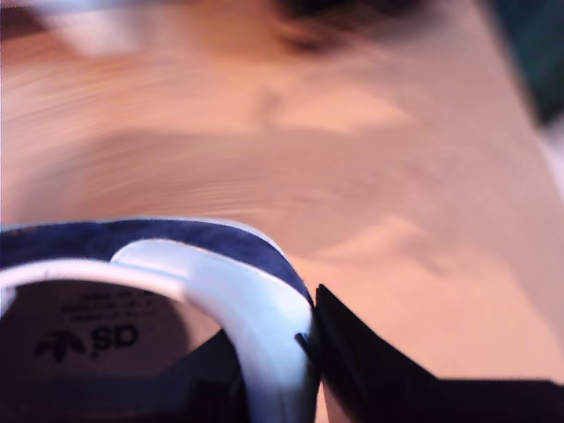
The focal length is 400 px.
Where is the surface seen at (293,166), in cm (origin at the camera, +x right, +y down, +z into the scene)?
(0.4, -3.4, 30.6)

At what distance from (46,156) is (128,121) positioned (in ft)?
0.236

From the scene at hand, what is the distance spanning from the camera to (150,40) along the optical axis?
32.5 cm

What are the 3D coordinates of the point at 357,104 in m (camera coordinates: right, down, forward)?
(0.053, -0.082, 0.307)

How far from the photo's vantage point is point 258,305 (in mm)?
97

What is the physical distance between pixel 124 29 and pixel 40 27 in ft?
0.249

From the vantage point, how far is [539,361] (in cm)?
27.9

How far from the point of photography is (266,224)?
0.997 feet

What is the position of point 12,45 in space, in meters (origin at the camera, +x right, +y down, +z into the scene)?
(-0.229, -0.139, 0.333)

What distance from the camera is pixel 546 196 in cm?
28.9

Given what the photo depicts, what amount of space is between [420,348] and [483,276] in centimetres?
6.8

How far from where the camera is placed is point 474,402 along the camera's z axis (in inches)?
2.10

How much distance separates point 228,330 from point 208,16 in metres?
0.297

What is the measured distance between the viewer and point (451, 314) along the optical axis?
0.288m

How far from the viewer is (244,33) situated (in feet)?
1.047

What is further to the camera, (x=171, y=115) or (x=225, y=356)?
(x=171, y=115)

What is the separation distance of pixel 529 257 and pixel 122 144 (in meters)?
0.316

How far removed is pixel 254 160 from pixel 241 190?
2.5cm

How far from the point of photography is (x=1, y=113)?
0.329 m

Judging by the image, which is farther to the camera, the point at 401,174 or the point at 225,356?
the point at 401,174
